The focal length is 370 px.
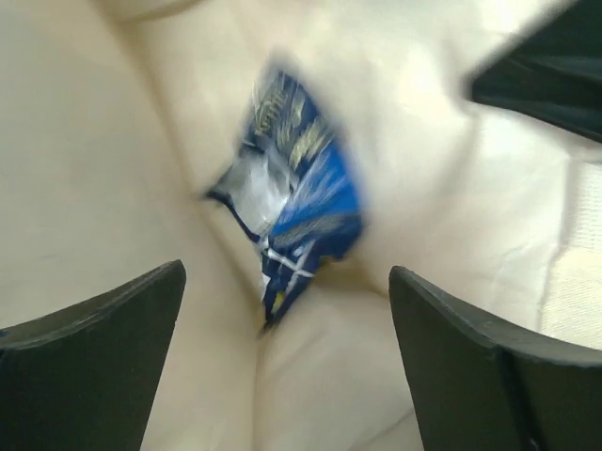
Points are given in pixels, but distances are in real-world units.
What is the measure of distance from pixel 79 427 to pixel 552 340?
0.106 meters

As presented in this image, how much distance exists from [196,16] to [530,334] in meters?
0.421

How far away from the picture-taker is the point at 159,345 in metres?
0.125

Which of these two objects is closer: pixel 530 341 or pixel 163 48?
pixel 530 341

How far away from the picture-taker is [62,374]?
0.245 ft

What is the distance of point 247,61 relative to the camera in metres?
0.370

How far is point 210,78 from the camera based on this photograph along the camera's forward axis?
15.02 inches

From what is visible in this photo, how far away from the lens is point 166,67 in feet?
1.269

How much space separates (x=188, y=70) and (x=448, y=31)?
0.841ft

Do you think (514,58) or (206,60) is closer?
(514,58)

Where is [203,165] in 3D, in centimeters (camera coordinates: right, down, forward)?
(-9.9, -6.4, 38.0)

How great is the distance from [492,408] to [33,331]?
96 mm

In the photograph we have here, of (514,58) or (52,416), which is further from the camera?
(514,58)

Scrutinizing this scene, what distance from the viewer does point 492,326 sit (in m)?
0.085

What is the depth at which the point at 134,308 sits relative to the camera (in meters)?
0.107

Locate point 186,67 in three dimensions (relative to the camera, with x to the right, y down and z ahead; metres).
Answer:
(-0.119, -0.170, 0.386)

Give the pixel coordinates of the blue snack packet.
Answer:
(296, 197)

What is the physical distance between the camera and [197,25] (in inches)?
15.08
